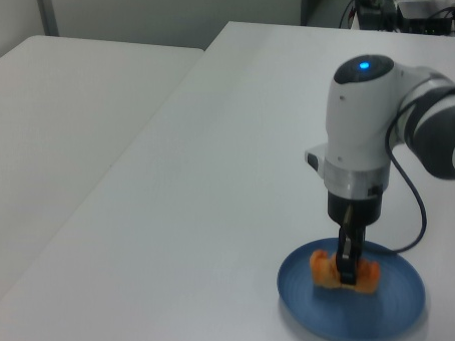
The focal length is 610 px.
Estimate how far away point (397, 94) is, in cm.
76.0
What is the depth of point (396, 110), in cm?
77.3
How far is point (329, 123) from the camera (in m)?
0.791
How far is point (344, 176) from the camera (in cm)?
80.6
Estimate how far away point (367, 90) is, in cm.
73.4
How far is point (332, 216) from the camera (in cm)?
86.9
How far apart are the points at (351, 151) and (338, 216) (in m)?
0.112
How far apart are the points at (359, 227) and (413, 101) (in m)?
0.191
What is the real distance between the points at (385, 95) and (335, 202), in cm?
17.5
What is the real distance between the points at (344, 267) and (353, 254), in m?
0.038
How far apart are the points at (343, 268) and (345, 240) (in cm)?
4.2
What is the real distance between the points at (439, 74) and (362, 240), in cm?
25.2
